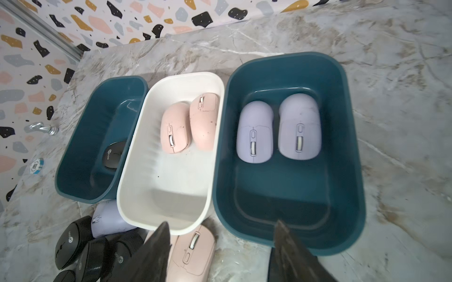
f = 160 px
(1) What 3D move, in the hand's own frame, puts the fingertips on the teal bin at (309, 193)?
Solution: 0.123 metres to the right, 0.076 metres down and 0.109 metres forward
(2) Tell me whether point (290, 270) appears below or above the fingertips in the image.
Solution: below
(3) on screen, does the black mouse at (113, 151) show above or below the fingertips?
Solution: above
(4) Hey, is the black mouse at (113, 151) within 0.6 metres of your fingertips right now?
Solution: yes
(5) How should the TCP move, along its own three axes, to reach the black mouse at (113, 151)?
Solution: 0.228 metres to the left, 0.078 metres down and 0.221 metres forward
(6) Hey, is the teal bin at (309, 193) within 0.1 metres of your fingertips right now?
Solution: no
